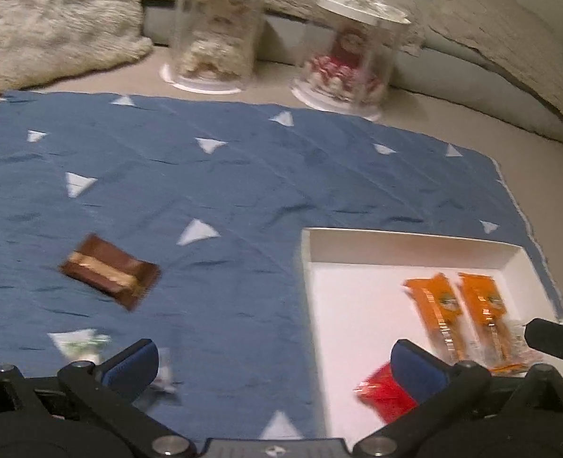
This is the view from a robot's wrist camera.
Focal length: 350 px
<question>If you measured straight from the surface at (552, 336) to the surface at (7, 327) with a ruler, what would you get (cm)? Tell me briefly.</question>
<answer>I'd say 44.2 centimetres.</answer>
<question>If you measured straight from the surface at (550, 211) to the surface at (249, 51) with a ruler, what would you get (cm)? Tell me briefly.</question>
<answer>I'd say 75.3 centimetres.</answer>
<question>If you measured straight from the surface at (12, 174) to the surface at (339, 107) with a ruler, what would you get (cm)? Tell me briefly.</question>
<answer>I'd say 59.2 centimetres.</answer>
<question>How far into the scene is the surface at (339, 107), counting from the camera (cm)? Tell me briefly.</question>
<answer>That's 68.2 centimetres.</answer>
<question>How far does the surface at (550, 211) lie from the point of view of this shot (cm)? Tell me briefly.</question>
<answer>Around 65.1 centimetres.</answer>
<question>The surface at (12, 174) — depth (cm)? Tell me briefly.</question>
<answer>I'd estimate 36.8 centimetres.</answer>
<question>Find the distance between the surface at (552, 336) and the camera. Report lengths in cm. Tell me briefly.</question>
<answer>Around 17.0 centimetres.</answer>
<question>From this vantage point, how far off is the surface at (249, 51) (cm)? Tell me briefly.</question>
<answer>64.9 centimetres.</answer>
